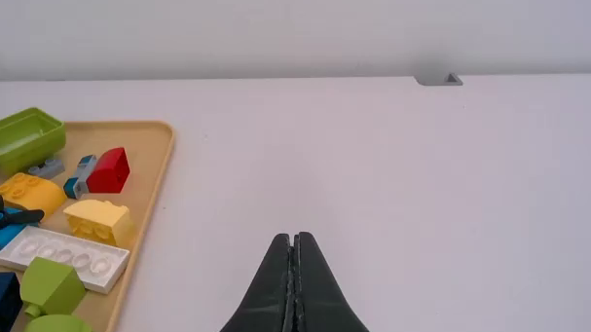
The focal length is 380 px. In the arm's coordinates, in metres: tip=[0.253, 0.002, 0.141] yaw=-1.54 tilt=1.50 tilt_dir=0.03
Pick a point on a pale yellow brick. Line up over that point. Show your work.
Pale yellow brick: at (102, 222)
Spot straight below the gripper: below the image
Gap right in the image: about -0.143 m
Gap up in the image: about 0.148 m
Image right, in the arm's axes = (cos(yaw), sin(yaw)) = (cos(-1.54), sin(-1.54)) = (0.031, -1.000)
Image up, in the arm's axes = (-sin(yaw), cos(yaw)) = (1.000, 0.031)
Move = gap right * image right + gap up * image up = -0.143 * (0.031, -1.000) + 0.148 * (1.000, 0.031) = (0.144, 0.148) m
Goal = tip + move = (0.253, 0.002) + (0.144, 0.148) = (0.397, 0.150) m
Distance to move = sqrt(0.144^2 + 0.148^2) = 0.206 m
Lined up before the move (within 0.02 m)? 0.206 >= 0.02, so no
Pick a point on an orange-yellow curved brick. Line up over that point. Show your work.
Orange-yellow curved brick: at (32, 193)
Spot straight below the gripper: below the image
Gap right in the image: about -0.226 m
Gap up in the image: about 0.191 m
Image right, in the arm's axes = (cos(yaw), sin(yaw)) = (cos(-1.54), sin(-1.54)) = (0.031, -1.000)
Image up, in the arm's axes = (-sin(yaw), cos(yaw)) = (1.000, 0.031)
Move = gap right * image right + gap up * image up = -0.226 * (0.031, -1.000) + 0.191 * (1.000, 0.031) = (0.184, 0.232) m
Goal = tip + move = (0.253, 0.002) + (0.184, 0.232) = (0.437, 0.234) m
Distance to move = sqrt(0.184^2 + 0.232^2) = 0.296 m
Lined up before the move (within 0.02 m)? 0.296 >= 0.02, so no
